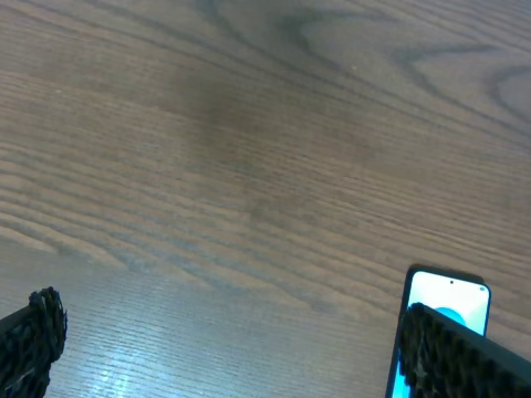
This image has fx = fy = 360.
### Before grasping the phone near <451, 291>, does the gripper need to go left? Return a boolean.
false

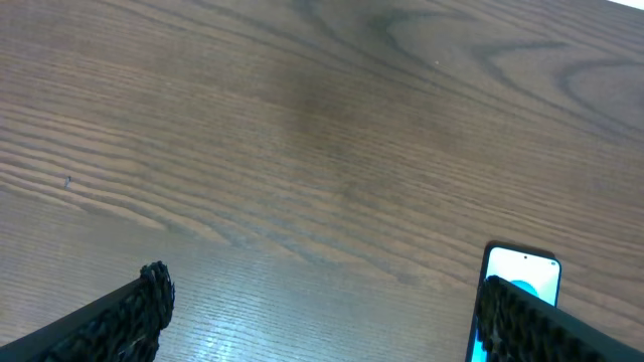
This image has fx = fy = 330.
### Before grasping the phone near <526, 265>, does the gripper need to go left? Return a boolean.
false

